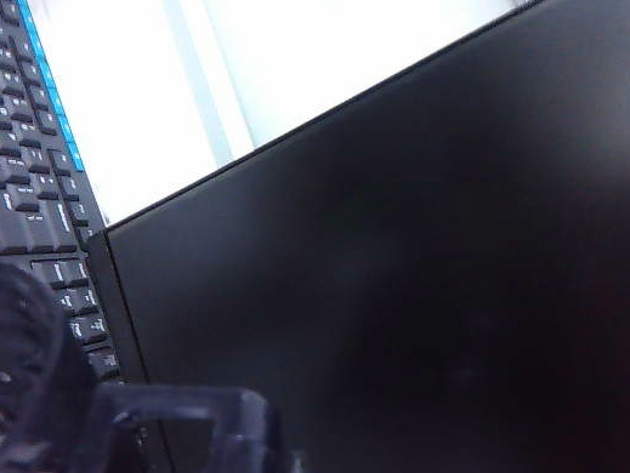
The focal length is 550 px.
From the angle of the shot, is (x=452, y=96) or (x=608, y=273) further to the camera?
(x=452, y=96)

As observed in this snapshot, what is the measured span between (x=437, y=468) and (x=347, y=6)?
0.362 m

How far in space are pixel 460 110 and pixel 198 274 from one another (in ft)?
0.483

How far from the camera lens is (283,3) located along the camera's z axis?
47.4 centimetres

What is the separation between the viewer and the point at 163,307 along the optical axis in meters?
0.286

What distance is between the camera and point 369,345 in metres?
0.242

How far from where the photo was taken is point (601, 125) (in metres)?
0.210

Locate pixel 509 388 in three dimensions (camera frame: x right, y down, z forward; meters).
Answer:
(0.078, 0.061, 0.219)

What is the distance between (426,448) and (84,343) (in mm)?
223

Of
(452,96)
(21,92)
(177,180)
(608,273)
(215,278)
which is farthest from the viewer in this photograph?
(177,180)

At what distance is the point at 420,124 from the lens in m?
0.238

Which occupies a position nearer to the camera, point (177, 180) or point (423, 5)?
point (423, 5)

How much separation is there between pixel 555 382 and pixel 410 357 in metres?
0.057

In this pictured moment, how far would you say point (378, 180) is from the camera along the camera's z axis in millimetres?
245

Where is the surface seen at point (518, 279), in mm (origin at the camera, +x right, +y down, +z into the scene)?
(82, 17, 219)

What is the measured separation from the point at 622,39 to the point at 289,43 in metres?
0.310

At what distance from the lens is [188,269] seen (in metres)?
0.281

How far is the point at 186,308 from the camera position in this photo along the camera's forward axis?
0.280 m

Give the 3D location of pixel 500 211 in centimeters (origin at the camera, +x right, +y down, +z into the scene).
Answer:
(7.6, -1.0, 22.3)

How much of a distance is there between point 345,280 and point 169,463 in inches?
5.22

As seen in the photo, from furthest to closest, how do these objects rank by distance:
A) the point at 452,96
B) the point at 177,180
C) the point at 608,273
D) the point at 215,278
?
the point at 177,180 → the point at 215,278 → the point at 452,96 → the point at 608,273

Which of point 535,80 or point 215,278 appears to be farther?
point 215,278

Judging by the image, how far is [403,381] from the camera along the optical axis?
23.6 centimetres
